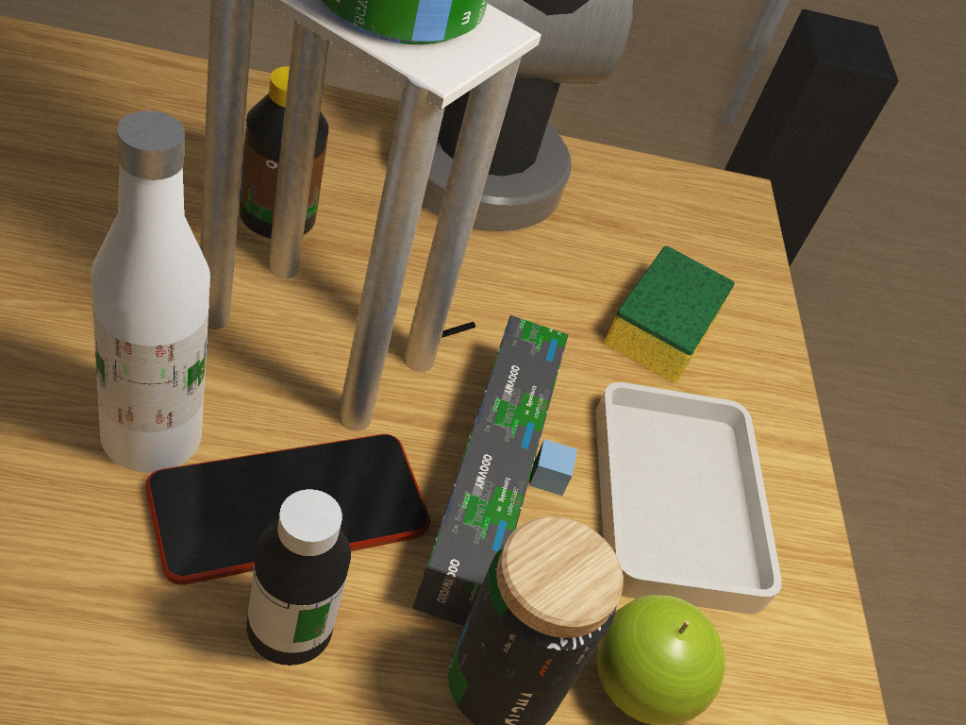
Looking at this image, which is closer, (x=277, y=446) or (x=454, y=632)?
(x=454, y=632)

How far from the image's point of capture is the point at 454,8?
525 millimetres

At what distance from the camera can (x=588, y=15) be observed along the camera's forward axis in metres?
0.760

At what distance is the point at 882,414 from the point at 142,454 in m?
1.702

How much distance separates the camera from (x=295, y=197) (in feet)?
2.402

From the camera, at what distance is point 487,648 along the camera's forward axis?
0.544 metres

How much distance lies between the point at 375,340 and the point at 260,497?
0.382 feet

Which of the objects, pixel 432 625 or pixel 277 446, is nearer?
pixel 432 625

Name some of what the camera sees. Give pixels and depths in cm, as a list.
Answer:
- tray (685, 498): 73.0 cm
- cube (553, 467): 69.8 cm

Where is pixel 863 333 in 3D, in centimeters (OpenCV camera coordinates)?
(76.5, -5.8, 219.9)

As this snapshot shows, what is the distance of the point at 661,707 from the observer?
58.1 cm

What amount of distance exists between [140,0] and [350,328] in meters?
1.925

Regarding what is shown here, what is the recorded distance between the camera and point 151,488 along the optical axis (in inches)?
25.18

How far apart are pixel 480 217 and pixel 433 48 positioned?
1.046 feet

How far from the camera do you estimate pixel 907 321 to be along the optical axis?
225.7 cm

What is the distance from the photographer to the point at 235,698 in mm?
577

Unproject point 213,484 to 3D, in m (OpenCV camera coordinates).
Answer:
(-0.160, 0.073, 0.651)

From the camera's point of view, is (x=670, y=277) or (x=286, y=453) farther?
(x=670, y=277)
